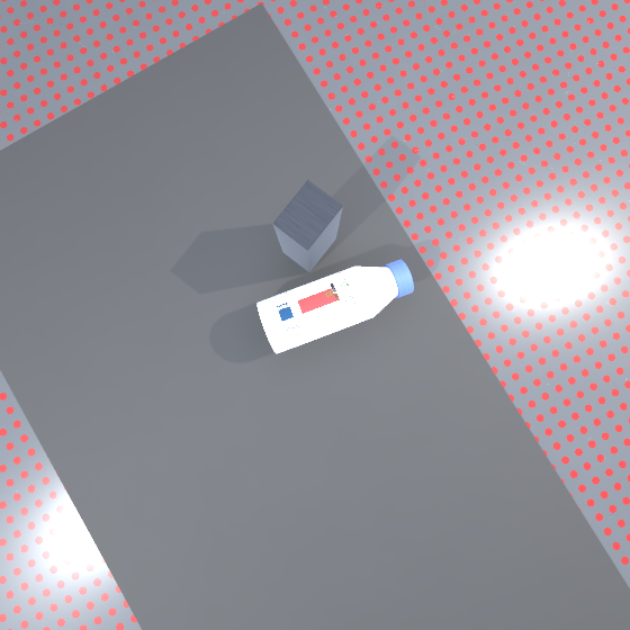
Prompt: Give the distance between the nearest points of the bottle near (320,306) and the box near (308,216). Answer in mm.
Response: 12

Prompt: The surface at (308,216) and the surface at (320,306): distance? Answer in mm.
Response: 70

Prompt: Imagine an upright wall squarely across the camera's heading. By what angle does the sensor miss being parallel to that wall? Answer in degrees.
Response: 86

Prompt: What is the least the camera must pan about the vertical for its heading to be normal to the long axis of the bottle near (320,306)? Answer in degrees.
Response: 21

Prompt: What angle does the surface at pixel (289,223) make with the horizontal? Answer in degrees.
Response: 0

